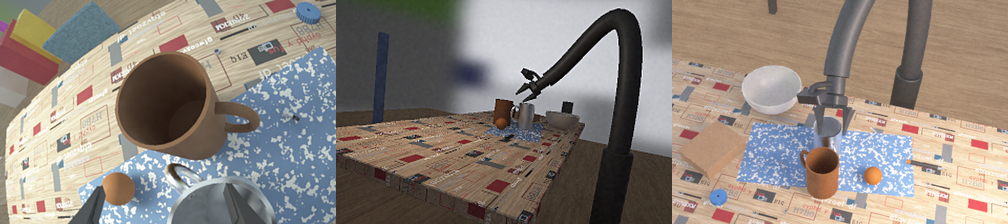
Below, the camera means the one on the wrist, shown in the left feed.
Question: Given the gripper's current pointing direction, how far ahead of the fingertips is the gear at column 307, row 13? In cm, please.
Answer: approx. 17.5 centimetres

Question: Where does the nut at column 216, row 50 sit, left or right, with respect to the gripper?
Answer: right

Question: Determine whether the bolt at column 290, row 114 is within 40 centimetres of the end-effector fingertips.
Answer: yep

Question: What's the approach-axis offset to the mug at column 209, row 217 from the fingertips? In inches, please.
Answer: approx. 2.1 inches

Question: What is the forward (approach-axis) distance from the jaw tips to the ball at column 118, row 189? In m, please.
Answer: approx. 0.087 metres

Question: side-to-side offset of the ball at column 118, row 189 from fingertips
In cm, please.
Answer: 5.6 centimetres left

